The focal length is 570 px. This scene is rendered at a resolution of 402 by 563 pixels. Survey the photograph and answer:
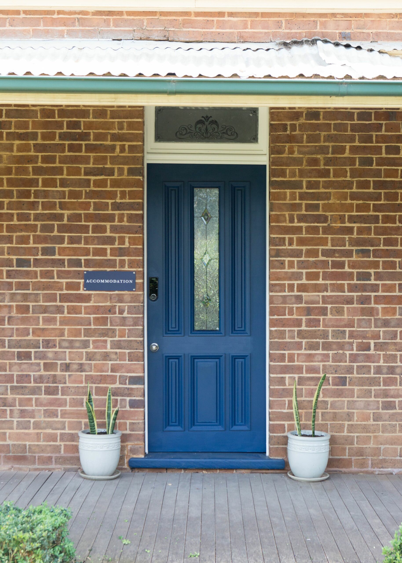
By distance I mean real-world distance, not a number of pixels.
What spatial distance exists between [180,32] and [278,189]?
4.96ft

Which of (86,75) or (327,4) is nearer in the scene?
(86,75)

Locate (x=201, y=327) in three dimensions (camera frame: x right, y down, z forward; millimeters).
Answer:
(7, 407, 4988)

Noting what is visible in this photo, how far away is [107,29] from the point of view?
4.63 m

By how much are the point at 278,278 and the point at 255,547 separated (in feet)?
6.92

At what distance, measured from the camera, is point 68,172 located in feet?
15.5

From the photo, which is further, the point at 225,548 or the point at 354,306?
the point at 354,306

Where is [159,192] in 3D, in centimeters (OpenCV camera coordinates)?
(-36, -78, 493)

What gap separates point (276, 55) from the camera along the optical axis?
3805mm

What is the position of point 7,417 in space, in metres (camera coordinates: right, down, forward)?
(-1.61, 1.13, 4.73)

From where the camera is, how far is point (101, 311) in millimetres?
4734

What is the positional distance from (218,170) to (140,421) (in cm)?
225

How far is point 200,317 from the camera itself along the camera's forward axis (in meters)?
4.98

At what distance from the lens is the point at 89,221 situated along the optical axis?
4734mm

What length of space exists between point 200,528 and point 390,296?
2418 mm

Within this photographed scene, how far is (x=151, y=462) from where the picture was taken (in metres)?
4.73

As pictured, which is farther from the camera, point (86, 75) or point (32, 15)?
point (32, 15)

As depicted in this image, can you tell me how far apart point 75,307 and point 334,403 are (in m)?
2.30

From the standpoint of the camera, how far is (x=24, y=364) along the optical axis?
15.5 ft

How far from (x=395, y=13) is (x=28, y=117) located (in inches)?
124

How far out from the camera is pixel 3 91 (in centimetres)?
319
